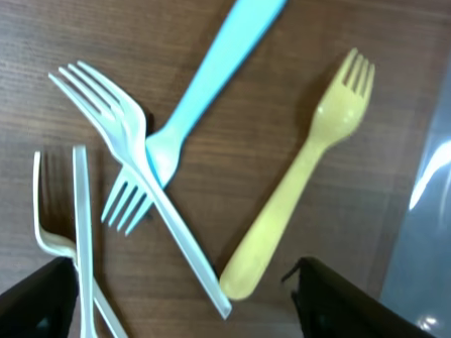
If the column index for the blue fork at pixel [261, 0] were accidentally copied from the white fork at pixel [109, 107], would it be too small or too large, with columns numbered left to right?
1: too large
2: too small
2

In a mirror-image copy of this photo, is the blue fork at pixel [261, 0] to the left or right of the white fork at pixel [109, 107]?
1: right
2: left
2

